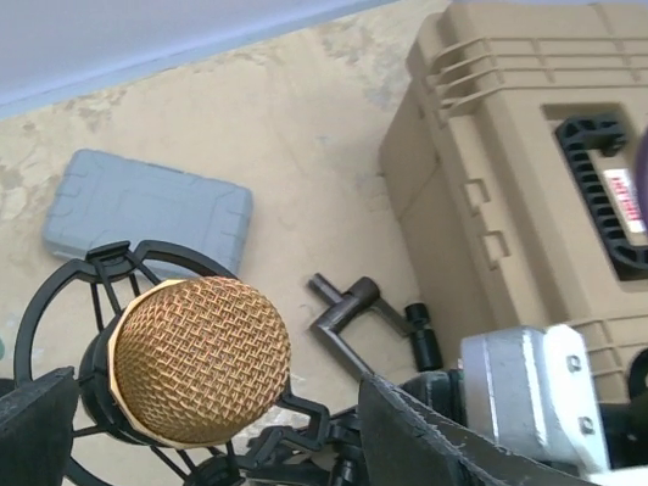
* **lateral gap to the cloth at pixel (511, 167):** Can't see any cloth
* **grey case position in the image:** (149, 219)
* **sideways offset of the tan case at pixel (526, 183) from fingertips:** 222 mm to the right
